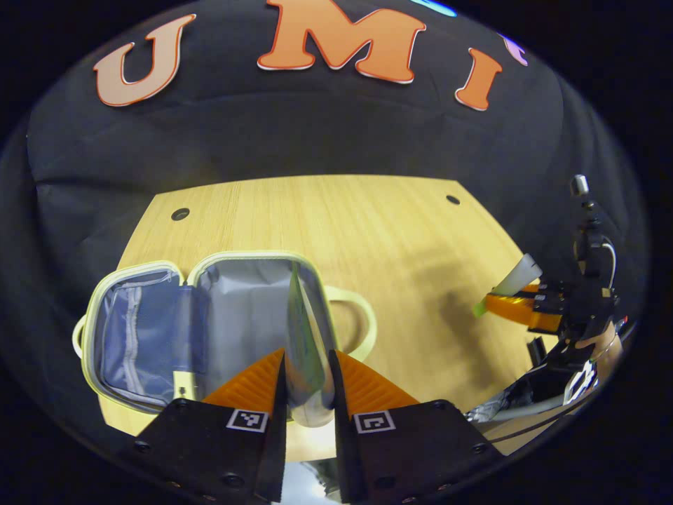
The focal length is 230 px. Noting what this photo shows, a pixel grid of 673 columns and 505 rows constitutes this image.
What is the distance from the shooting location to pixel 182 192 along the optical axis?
574 millimetres

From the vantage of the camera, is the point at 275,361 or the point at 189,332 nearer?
the point at 275,361

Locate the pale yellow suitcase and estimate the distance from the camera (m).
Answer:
(228,263), 0.363 m

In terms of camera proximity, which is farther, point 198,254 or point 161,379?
point 198,254

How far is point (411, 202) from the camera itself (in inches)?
25.62

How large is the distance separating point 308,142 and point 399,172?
339mm

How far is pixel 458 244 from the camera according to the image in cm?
55.5

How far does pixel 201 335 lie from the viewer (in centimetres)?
28.0

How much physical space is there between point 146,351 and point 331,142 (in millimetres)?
687

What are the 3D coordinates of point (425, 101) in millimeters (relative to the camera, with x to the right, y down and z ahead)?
(258, -464, 443)

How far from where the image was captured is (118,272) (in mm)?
295

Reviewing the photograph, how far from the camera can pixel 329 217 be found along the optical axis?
56.1 cm

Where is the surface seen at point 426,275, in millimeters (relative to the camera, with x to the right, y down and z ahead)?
(203, 56, 472)

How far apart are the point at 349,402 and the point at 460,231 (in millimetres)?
644

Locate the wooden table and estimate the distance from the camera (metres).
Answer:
[354,217], 0.569 metres

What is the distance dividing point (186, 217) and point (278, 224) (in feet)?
0.87

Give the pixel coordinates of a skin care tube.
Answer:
(303,337)

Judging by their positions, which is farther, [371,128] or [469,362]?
[371,128]

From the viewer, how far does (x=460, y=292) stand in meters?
0.45

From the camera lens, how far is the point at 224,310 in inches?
13.59
